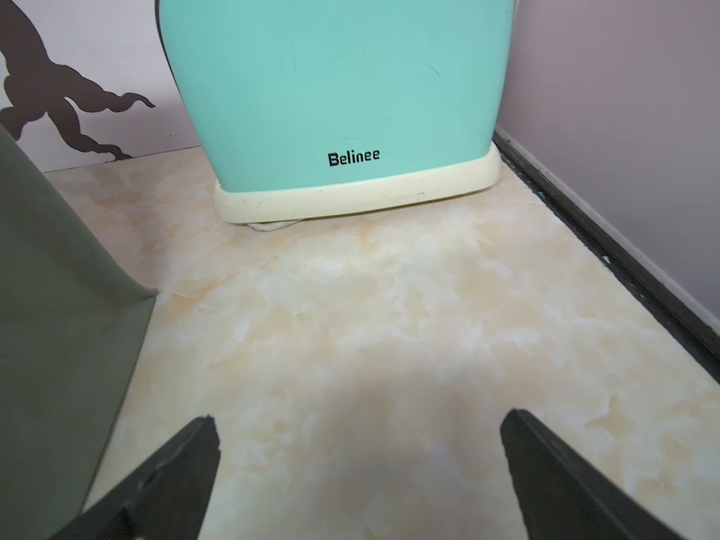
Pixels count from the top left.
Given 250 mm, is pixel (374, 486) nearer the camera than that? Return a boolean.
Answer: true
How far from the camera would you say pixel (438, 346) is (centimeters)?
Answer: 20.8 cm
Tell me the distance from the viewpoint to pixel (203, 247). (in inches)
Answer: 11.6 in
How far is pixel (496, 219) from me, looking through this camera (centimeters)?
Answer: 28.1 cm
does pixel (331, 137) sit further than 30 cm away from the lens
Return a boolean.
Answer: false
